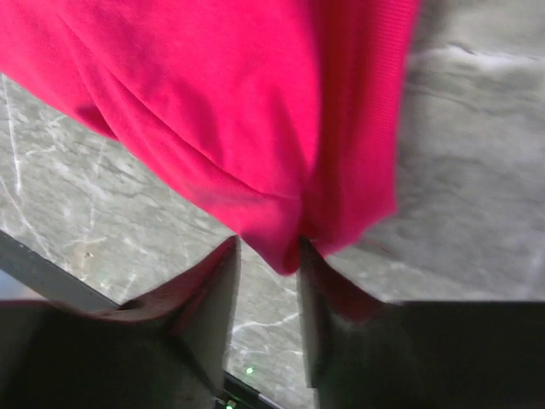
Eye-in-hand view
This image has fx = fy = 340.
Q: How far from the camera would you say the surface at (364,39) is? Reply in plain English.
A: 0.095m.
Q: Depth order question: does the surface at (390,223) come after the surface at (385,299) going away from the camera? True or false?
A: False
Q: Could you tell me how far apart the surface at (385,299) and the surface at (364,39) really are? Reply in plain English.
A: Straight line: 0.121m.
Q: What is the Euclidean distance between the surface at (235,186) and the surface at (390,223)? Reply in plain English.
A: About 0.067m apart.
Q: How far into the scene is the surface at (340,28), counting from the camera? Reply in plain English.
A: About 0.094m.
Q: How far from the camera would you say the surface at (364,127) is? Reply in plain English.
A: 0.109m or so.
